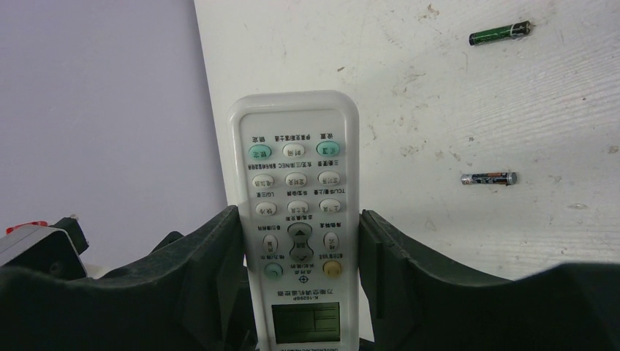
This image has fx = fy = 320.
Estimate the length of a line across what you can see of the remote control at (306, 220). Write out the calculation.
Actual size ≈ 4.7 cm
Edge pixels: (240, 220), (358, 220)
Size in the image = 358 - 240 = 118 px
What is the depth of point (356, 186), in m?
0.12
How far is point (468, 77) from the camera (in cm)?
28.0
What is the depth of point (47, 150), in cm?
53.6
